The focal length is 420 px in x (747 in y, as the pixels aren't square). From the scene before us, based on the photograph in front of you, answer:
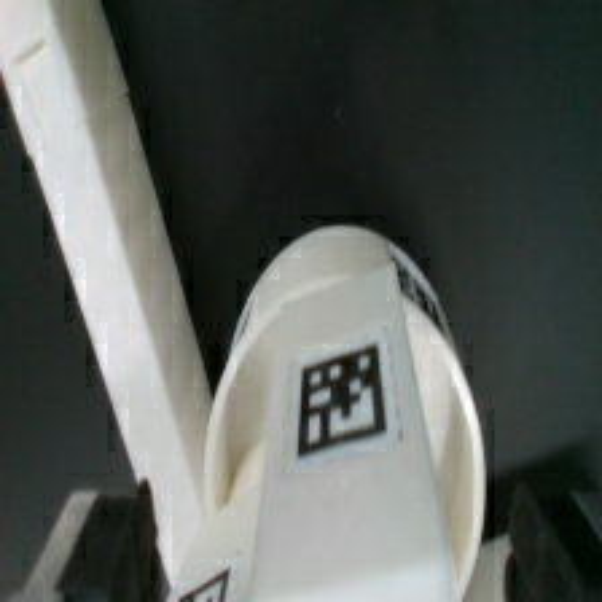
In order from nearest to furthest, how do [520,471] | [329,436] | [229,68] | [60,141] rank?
[329,436] → [60,141] → [229,68] → [520,471]

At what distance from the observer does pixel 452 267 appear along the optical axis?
0.16 m

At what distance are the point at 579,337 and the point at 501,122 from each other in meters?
0.06

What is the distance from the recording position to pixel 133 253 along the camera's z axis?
0.469ft

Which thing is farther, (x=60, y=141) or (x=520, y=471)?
(x=520, y=471)

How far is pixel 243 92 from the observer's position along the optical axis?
0.15 metres

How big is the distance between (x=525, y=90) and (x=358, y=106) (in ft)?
0.19

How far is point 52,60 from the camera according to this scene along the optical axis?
125 mm

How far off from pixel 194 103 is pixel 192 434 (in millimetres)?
69

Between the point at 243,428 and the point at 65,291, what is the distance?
8.2 centimetres

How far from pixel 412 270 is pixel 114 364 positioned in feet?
0.35

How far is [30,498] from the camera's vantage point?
20.1 centimetres

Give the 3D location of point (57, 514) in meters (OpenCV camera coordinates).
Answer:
(-0.118, 0.059, 0.203)

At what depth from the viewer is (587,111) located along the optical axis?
149 mm

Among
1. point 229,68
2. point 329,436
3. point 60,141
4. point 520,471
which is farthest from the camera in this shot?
point 520,471

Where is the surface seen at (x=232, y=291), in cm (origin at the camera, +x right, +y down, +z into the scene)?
(-3.0, -0.1, 17.2)

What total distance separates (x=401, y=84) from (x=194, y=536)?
0.12 m

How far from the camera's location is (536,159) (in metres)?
0.15

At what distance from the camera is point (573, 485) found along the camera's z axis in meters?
0.18

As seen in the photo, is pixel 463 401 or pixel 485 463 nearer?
pixel 463 401

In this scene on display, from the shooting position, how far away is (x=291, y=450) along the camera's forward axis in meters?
0.10

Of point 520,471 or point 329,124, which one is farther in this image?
point 520,471

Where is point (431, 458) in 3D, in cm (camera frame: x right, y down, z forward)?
(2.5, 1.8, 8.5)
